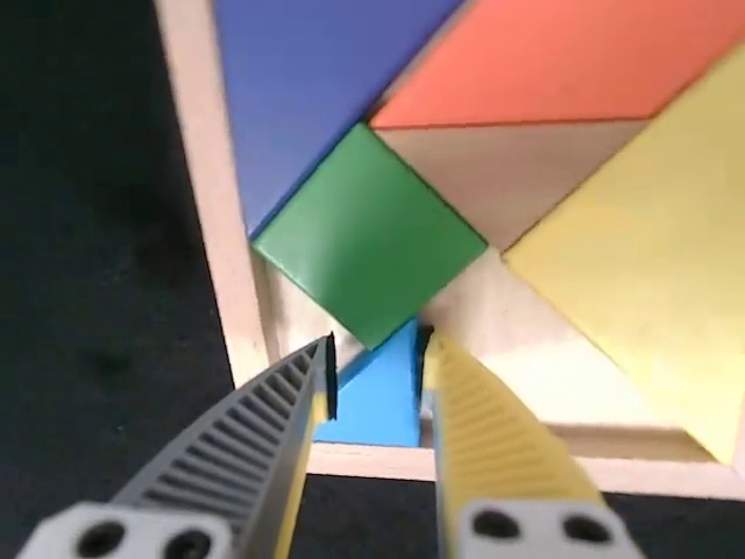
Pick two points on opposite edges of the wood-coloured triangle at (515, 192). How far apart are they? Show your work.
Actual span ≈ 2.3 cm
Opposite edges: (513, 126), (518, 238)
Span in the image = √((518 - 513)² + (238 - 126)²) = 112 px
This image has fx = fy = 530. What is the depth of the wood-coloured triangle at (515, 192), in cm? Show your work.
Depth = focal length · actual span / span in the image = 530 · 2.3 / 112 = 10.9 cm
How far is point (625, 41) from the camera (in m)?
0.094
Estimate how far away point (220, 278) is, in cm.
11.9
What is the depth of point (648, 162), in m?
0.099
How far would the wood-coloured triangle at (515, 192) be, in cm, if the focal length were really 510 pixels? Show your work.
Depth = focal length · actual span / span in the image = 510 · 2.3 / 112 = 10.5 cm
